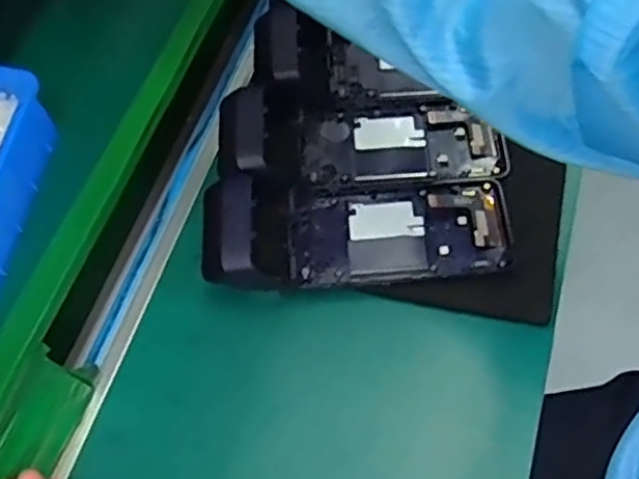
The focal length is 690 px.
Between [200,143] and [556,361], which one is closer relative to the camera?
[200,143]

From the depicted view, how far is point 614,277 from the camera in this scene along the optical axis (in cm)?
126.2

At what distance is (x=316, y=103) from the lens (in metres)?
0.57

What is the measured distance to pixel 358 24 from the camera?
405 mm

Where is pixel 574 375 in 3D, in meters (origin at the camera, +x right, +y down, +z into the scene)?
(0.519, 0.275, 1.369)

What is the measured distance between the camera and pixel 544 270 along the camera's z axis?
0.50 meters

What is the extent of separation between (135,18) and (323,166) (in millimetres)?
221

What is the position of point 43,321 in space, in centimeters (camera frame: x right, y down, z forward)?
(-17.4, 5.2, 44.7)

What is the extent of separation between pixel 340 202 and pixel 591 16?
0.894 feet

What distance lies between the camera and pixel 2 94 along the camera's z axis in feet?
1.45

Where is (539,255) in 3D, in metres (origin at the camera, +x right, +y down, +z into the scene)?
(0.165, 0.011, 0.501)

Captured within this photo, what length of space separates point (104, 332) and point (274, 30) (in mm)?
271

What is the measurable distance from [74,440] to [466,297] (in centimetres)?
29.5

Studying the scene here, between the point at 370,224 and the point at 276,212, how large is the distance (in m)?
0.07

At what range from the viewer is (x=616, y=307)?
4.232ft

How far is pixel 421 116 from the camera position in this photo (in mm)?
562

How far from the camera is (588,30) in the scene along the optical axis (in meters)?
0.29

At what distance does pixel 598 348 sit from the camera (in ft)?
4.39

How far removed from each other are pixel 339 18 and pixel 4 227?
0.776ft
